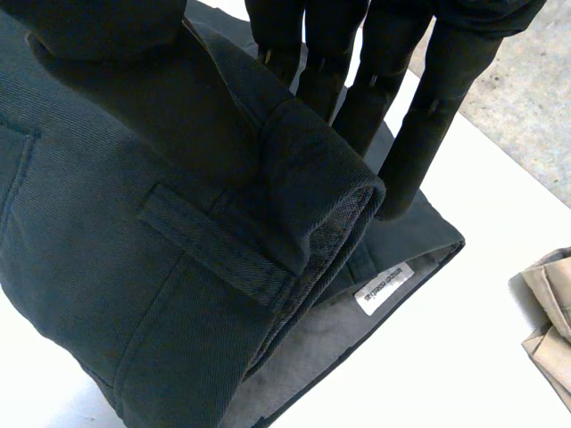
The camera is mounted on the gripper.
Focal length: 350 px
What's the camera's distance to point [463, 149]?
52.2 cm or so.
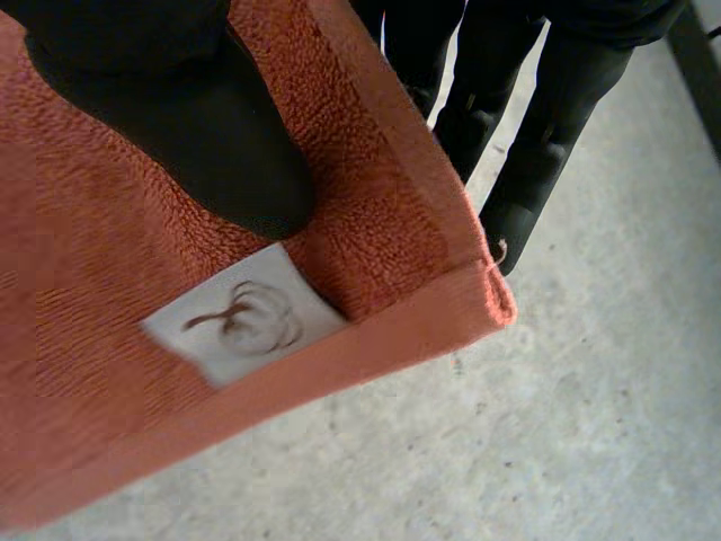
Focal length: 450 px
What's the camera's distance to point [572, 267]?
81.4 cm or so.
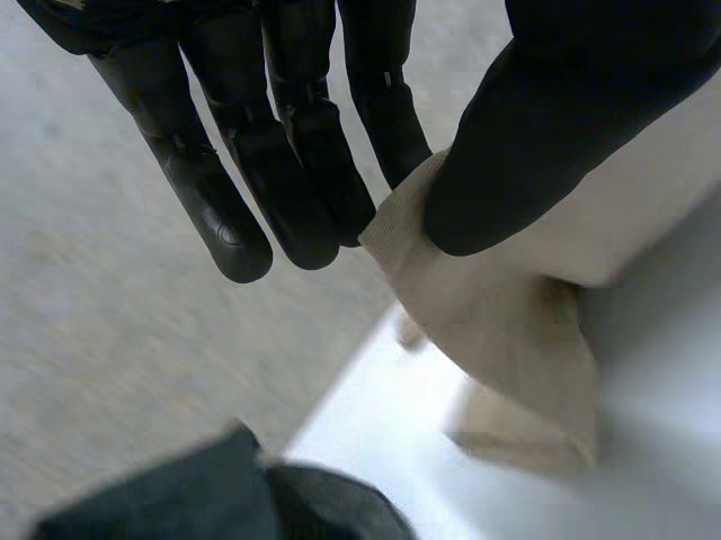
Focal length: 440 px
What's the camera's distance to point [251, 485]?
25.5 cm or so.
